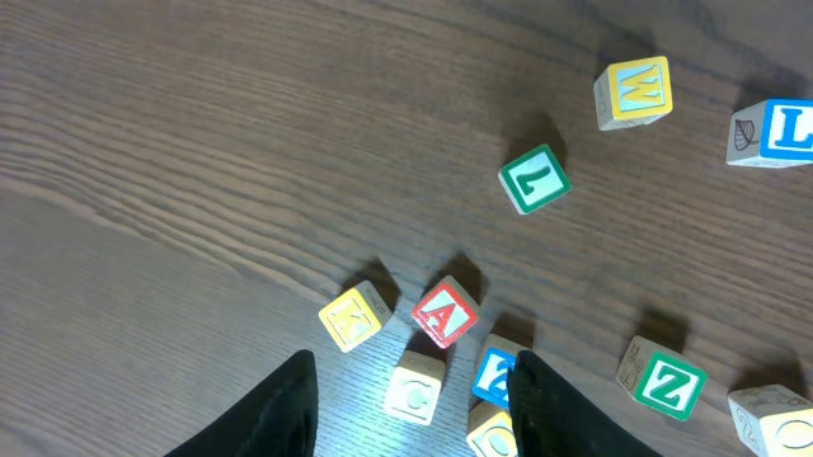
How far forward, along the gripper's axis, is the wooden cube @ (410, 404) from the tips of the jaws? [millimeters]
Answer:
103 mm
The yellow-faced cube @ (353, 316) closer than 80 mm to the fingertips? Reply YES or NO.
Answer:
NO
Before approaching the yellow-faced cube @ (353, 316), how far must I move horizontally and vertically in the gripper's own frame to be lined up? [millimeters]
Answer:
left by 33 mm, down by 85 mm
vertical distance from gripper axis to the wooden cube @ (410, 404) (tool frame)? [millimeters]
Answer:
down by 129 mm
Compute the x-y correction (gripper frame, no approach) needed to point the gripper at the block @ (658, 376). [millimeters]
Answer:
right by 135 mm, down by 96 mm
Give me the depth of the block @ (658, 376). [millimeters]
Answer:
221 mm
